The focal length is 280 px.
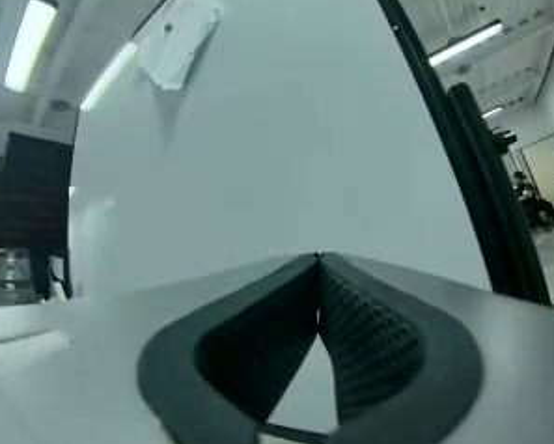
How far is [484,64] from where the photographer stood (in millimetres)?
2461

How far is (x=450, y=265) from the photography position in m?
0.22

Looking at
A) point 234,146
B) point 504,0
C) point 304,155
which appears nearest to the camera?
point 304,155

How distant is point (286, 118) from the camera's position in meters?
0.31

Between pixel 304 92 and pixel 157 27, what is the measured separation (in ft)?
1.63

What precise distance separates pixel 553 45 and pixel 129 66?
4394 mm

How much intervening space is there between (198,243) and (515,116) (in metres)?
4.99

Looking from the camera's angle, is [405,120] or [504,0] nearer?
[405,120]

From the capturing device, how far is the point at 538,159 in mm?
3223

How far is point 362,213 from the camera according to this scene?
26.2cm

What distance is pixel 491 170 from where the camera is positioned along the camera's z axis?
7.18 inches

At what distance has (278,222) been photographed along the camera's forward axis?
12.82 inches

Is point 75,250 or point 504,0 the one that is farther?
point 504,0

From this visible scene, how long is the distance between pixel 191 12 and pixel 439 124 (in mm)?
507

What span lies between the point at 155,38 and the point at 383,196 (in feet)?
1.99

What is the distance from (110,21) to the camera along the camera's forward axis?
1.60 metres

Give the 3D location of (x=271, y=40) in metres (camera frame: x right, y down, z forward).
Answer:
(-0.015, -0.234, 0.319)

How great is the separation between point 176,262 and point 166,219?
71 mm

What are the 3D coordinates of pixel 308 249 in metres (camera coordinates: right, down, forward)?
(0.032, 0.029, 0.303)

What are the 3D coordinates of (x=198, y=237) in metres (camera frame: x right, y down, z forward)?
(-0.111, 0.025, 0.420)

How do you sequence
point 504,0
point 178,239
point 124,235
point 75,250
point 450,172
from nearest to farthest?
point 450,172
point 178,239
point 124,235
point 75,250
point 504,0

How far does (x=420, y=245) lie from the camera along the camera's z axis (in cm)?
23.0

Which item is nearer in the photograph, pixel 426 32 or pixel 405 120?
pixel 405 120
